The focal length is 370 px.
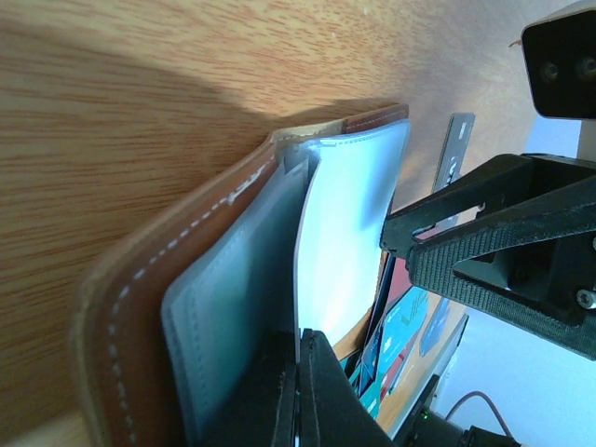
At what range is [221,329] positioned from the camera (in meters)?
0.08

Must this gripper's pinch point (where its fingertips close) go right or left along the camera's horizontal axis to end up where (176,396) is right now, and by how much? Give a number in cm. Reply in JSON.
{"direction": "left", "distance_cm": 2.5}

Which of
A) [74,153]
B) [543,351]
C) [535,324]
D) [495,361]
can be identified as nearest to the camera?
[74,153]

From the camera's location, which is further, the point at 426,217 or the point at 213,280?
the point at 426,217

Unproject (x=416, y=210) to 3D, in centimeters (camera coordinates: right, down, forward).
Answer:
(5.3, -0.4, 16.0)

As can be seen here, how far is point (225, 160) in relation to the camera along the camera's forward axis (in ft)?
0.29

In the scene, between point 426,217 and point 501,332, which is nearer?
point 426,217

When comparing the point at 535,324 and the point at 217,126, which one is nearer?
the point at 217,126

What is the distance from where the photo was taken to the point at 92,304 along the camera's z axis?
2.52 inches

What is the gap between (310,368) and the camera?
0.234 feet

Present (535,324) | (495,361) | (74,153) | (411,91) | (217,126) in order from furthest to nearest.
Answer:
(495,361) → (411,91) → (535,324) → (217,126) → (74,153)

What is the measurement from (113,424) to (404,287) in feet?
0.64

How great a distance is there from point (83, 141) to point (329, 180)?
0.07m

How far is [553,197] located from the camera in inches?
4.94

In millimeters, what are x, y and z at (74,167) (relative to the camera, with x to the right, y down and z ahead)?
(-37, -9, 61)

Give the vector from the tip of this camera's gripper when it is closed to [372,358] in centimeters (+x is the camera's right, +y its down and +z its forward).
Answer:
(4.7, 5.1, 12.9)

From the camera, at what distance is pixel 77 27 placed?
0.06m

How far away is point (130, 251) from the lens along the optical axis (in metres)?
0.07

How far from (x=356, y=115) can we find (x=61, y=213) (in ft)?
0.32

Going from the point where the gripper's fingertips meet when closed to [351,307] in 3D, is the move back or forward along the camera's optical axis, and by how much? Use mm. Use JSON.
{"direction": "forward", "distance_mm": 67}

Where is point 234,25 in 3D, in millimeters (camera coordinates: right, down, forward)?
(-13, -41, 77)

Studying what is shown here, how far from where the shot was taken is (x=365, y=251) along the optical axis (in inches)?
6.02

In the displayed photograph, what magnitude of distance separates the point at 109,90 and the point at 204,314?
0.147 ft

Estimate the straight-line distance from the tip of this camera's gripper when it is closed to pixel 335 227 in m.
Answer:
0.04

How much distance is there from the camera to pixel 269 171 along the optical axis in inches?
3.58

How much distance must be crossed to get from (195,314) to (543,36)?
0.18 metres

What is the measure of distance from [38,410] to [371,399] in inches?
8.44
